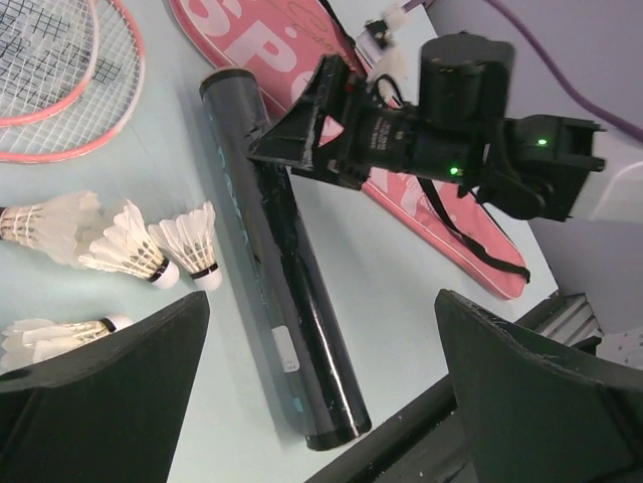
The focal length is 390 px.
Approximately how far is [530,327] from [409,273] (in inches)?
11.42

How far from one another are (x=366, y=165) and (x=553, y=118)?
0.162 meters

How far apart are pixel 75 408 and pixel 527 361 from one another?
0.291ft

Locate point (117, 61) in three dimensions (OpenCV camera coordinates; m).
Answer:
(-0.220, -0.193, 0.412)

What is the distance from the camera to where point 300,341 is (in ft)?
1.217

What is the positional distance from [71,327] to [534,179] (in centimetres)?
37.4

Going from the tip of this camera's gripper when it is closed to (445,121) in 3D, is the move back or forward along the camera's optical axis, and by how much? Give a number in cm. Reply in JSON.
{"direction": "forward", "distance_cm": 15.8}

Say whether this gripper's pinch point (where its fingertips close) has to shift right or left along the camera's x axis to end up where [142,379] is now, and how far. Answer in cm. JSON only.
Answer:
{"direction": "left", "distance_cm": 4.3}

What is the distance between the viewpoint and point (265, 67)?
0.503 m

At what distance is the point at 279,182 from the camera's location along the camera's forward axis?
16.02 inches

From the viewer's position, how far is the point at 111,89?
398 millimetres

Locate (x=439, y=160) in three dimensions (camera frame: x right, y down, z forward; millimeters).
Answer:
(98, -72, 335)

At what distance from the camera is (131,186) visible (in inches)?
15.04

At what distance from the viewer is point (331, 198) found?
51.5 cm

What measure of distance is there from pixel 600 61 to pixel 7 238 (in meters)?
0.886

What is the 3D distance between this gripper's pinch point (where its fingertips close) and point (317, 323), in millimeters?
235

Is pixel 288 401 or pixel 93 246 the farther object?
pixel 288 401

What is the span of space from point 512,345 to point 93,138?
409 millimetres

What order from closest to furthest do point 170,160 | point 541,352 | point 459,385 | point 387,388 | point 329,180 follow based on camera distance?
point 541,352, point 459,385, point 329,180, point 170,160, point 387,388

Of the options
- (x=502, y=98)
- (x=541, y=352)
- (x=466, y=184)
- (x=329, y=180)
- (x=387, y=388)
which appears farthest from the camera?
(x=387, y=388)

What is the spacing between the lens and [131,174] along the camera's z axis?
386 millimetres

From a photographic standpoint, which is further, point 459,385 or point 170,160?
point 170,160

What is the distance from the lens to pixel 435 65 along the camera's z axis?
27.9 cm

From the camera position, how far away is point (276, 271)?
1.260 ft

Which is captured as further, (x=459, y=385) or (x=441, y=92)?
(x=441, y=92)

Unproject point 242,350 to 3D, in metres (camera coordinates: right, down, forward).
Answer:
(-0.082, 0.105, 0.389)

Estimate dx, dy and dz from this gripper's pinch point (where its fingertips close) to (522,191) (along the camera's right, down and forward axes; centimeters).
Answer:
(15.6, -5.9, 15.4)
